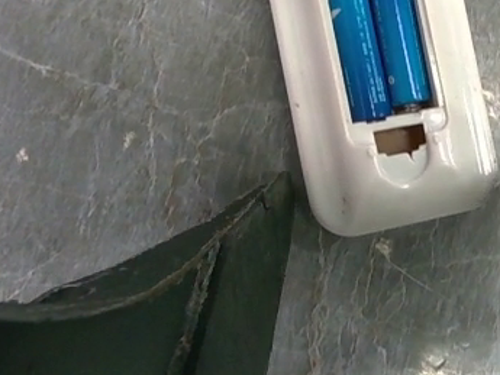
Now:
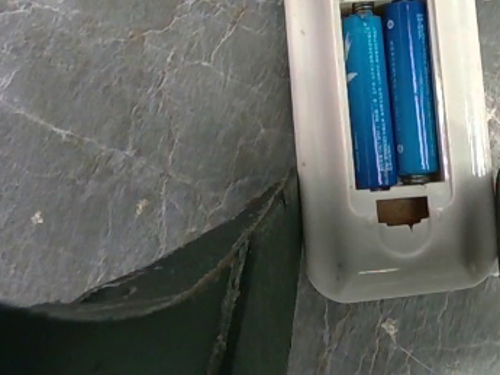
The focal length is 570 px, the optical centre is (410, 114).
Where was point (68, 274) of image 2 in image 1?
[58, 209]
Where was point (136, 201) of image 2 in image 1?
[124, 135]
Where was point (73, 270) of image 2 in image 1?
[63, 205]
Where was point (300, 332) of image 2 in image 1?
[296, 255]
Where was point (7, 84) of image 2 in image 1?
out of view
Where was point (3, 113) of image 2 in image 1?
out of view
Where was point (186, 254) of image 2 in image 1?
on the gripper
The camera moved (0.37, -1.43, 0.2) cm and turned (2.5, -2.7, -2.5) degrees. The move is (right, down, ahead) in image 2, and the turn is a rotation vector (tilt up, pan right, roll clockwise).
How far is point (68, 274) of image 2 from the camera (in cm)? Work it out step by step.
Same point in image 1: (58, 209)
Lens distortion: small
Without the rotation = (58, 209) rotated by (-2.5, 2.7, 2.5) degrees = (87, 217)
Parallax in y = 217 - 274 = -57 px
Pixels from centre = 217 - 114 = 103 px
Depth = (focal length × move down - pixels from centre × move ahead) / parallax = (570 × (-1.43) - 103 × 0.2) / (-57) = (-815.1 - 20.6) / (-57) = -835.7 / (-57) = 14.7 cm
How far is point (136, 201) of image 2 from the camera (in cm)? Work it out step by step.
Same point in image 1: (124, 135)
Lens distortion: small
Without the rotation = (124, 135) rotated by (-2.5, 2.7, 2.5) degrees = (155, 148)
Parallax in y = 148 - 201 = -53 px
Pixels from centre = 148 - 114 = 34 px
Depth = (focal length × move down - pixels from centre × move ahead) / parallax = (570 × (-1.43) - 34 × 0.2) / (-53) = (-815.1 - 6.8) / (-53) = -821.9 / (-53) = 15.5 cm
